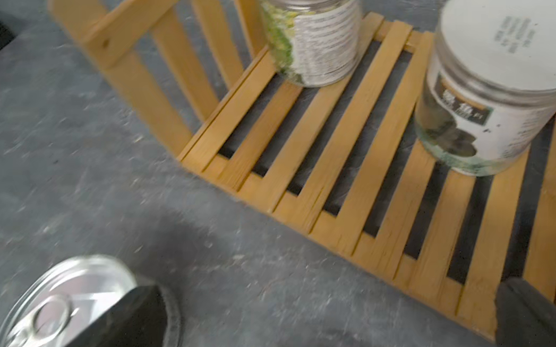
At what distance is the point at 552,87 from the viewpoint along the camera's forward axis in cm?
16.5

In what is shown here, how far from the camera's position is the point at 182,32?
24.3cm

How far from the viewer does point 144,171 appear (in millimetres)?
329

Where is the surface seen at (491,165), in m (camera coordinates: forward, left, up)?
(0.236, -0.151, 0.005)

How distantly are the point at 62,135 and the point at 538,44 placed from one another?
389 mm

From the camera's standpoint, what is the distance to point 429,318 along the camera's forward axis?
24.7 centimetres

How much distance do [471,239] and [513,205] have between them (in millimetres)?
39

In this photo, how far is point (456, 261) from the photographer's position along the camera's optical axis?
0.806ft

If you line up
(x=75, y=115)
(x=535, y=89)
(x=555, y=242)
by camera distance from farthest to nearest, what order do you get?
(x=75, y=115) → (x=555, y=242) → (x=535, y=89)

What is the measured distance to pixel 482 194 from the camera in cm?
25.6

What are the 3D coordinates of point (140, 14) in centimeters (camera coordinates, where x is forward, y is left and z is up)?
(20.6, 7.7, 8.6)

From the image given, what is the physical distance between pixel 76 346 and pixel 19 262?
278mm

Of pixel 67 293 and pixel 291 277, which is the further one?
pixel 291 277

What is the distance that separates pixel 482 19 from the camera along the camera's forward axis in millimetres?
187

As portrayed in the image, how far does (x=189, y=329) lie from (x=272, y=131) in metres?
0.142

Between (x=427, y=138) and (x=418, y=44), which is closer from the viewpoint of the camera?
(x=427, y=138)

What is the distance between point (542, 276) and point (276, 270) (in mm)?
179

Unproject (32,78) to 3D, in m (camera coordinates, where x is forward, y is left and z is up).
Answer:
(0.395, 0.248, 0.094)

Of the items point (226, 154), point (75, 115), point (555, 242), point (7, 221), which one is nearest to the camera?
point (555, 242)

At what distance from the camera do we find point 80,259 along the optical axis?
0.239 metres

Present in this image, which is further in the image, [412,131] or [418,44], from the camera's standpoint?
[418,44]

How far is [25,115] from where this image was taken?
37.5 centimetres

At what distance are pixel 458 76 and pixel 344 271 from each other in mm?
151
